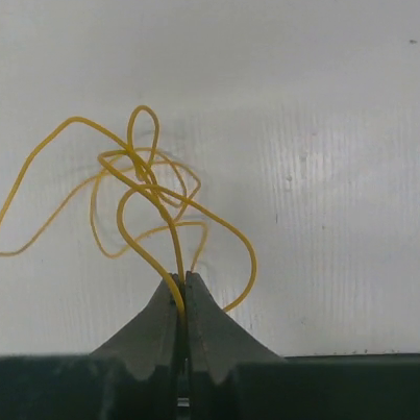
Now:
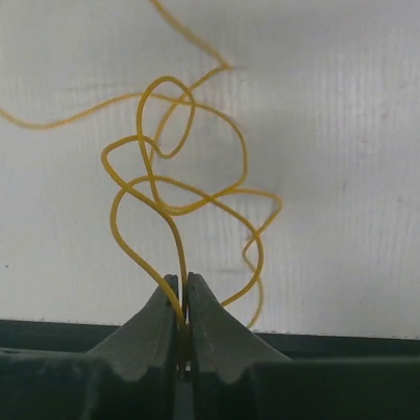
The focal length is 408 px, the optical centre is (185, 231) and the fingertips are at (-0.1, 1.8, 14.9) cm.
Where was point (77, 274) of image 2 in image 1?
[43, 313]
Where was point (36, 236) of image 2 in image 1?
[5, 277]
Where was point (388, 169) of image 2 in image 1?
[311, 201]
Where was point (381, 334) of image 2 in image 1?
[323, 351]
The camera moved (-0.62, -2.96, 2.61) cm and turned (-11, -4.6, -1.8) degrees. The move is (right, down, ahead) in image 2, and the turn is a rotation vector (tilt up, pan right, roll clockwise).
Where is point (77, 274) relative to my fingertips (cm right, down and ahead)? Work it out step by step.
In image 1: (43, 313)
Lens distortion: small
Corrected for the turn = (43, 313) rotated by (11, 4.6, 1.8) degrees = (80, 229)
Parallax in y = 229 - 274 = -45 px
Pixels from centre = 229 - 231 = -2 px
Depth = (focal length * move down - pixels from centre * move ahead) / parallax = (408 * (-2.96) - (-2) * 2.61) / (-45) = (-1207.68 - (-5.22)) / (-45) = -1202.46 / (-45) = 26.7 cm
Right of the camera = (x - centre x) * depth / focal length = (77 - 185) * 26.7 / 408 = -7.1 cm
Down from the camera = (y - centre y) * depth / focal length = (274 - 231) * 26.7 / 408 = 2.8 cm
Offset = (right, down, depth) - fingertips = (-7.1, 2.8, 26.7) - (-0.1, 1.8, 14.9) = (-7.0, 1.0, 11.8) cm
Between the fingers? no
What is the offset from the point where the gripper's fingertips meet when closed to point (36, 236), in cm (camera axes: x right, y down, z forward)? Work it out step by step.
In image 1: (5, 277)
Lens distortion: small
Corrected for the turn = (5, 277) rotated by (11, 4.6, 1.8) degrees = (43, 193)
Parallax in y = 193 - 236 = -43 px
Pixels from centre = 193 - 231 = -38 px
Depth = (focal length * move down - pixels from centre * move ahead) / parallax = (408 * (-2.96) - (-38) * 2.61) / (-43) = (-1207.68 - (-99.18)) / (-43) = -1108.5 / (-43) = 25.8 cm
Right of the camera = (x - centre x) * depth / focal length = (36 - 185) * 25.8 / 408 = -9.4 cm
Down from the camera = (y - centre y) * depth / focal length = (236 - 231) * 25.8 / 408 = 0.3 cm
Offset = (right, down, depth) - fingertips = (-9.4, 0.3, 25.8) - (-0.1, 1.8, 14.9) = (-9.3, -1.5, 10.9) cm
Between the fingers? no
